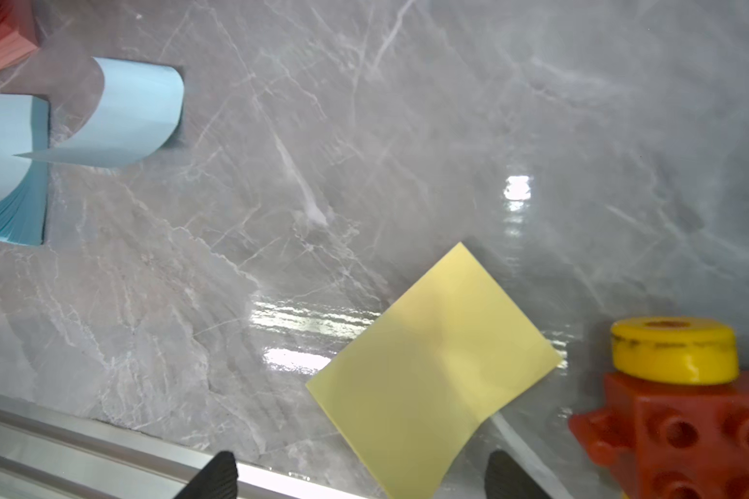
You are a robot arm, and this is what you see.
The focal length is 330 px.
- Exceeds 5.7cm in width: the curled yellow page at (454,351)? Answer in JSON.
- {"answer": true}
